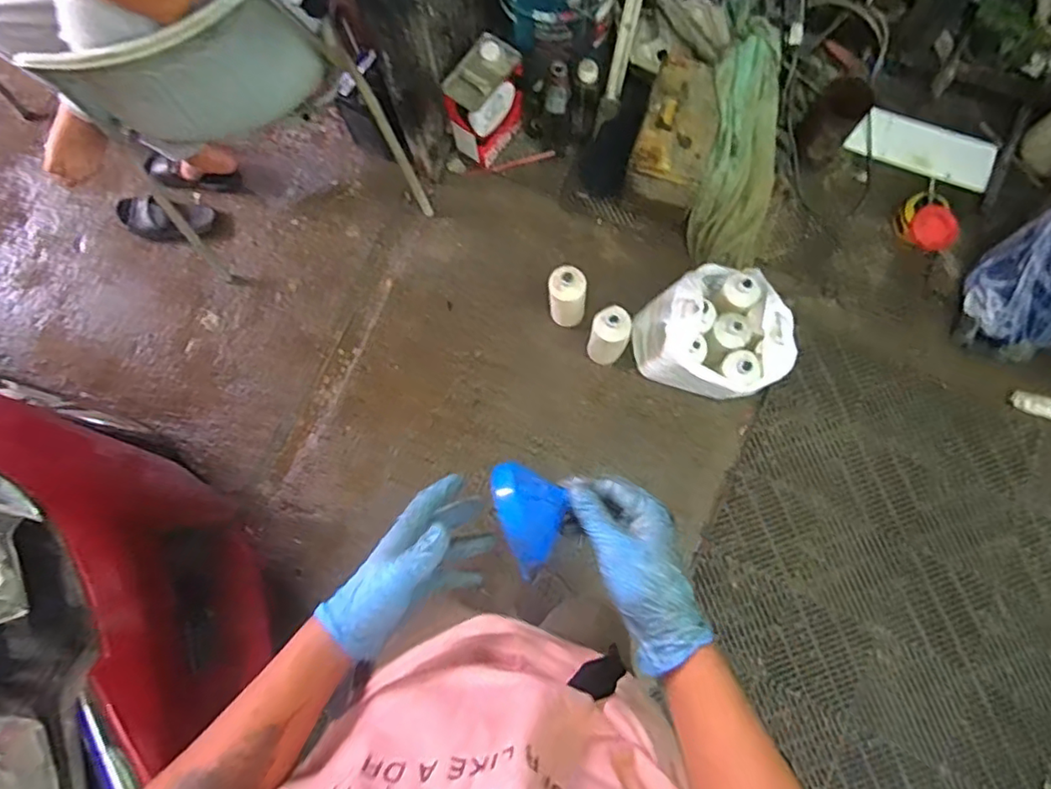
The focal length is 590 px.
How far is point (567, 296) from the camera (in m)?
1.34
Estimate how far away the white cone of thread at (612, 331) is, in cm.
136.3
